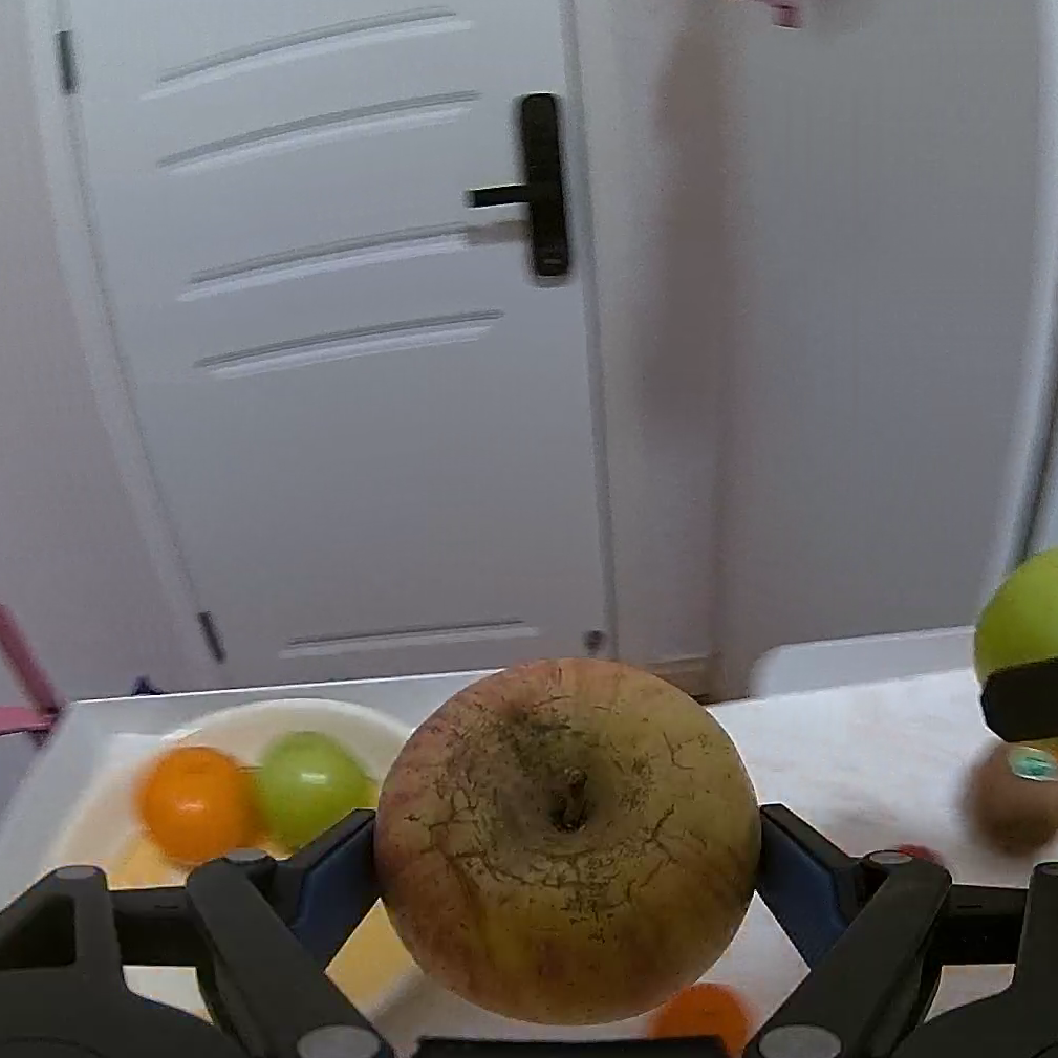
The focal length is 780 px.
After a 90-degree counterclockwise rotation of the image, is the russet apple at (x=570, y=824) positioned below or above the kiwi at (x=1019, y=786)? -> below
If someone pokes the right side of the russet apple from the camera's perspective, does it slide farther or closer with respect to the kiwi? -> farther
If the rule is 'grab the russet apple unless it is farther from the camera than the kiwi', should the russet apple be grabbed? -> yes
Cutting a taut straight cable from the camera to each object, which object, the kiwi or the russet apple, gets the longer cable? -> the kiwi
